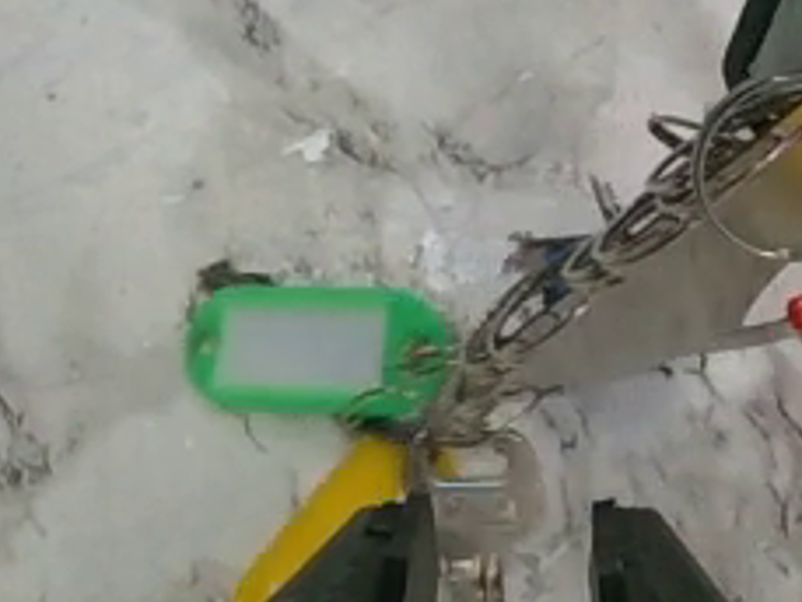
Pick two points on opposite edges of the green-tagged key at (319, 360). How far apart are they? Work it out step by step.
Real size ≈ 2.2 cm
Opposite edges: (317, 410), (322, 287)
Size in pixels = √((322 - 317)² + (410 - 287)²) = 123 px
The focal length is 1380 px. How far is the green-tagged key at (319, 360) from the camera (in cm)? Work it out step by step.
Depth = focal length · real size / size in pixels = 1380 · 2.2 / 123 = 24.7 cm
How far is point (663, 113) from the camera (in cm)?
27.1
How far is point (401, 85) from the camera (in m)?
0.268
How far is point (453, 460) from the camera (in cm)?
23.6
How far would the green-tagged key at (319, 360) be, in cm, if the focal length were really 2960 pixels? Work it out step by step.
Depth = focal length · real size / size in pixels = 2960 · 2.2 / 123 = 52.9 cm
